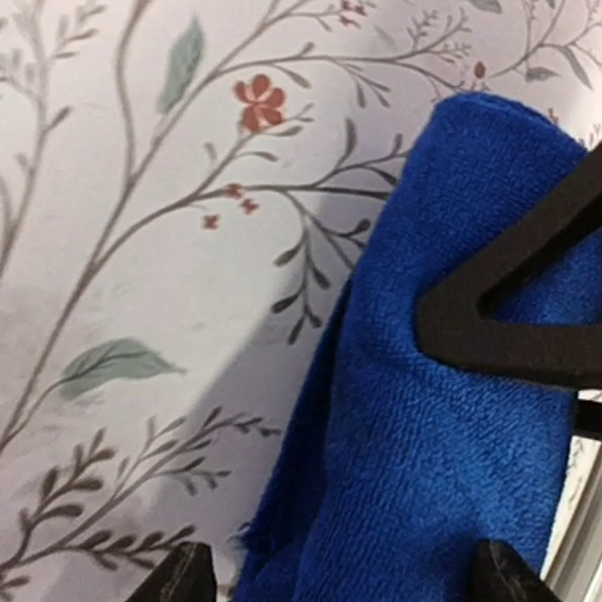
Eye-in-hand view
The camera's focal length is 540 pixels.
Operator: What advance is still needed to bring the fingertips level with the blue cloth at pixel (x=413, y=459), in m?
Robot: 0.012 m.
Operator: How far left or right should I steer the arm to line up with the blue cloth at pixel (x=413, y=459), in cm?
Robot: 1.3 cm to the right.
